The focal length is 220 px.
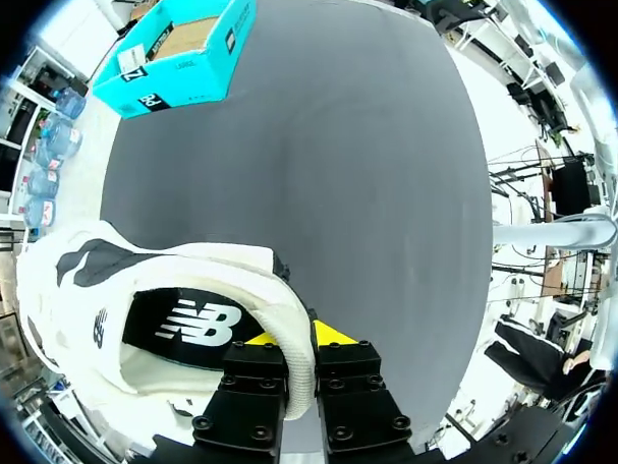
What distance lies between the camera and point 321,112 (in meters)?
0.379

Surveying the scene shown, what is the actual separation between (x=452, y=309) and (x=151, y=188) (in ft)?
2.326

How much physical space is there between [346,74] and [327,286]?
0.460 meters

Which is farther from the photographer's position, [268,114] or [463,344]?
[463,344]

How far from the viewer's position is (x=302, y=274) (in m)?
0.365

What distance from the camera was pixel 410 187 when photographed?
0.395 metres

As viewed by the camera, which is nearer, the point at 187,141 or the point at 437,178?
the point at 187,141

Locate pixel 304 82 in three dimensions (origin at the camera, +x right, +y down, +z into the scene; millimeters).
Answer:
(-6, -319, 379)

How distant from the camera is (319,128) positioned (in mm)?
377

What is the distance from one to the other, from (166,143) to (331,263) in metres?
0.406

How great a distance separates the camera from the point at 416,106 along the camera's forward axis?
40.8cm

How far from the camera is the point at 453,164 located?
413 mm

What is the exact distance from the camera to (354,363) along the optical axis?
0.234ft

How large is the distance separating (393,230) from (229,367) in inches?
14.76

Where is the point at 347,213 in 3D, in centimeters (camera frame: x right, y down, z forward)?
(6.9, -3.4, 37.7)

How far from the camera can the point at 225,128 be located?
1.174 ft

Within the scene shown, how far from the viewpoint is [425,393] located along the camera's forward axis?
392 millimetres

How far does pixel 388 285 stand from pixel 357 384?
0.348 metres

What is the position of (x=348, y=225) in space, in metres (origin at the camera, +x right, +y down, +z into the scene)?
(0.070, -0.012, 0.377)

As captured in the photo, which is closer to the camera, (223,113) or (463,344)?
(223,113)

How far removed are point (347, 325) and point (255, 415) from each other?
35.4cm
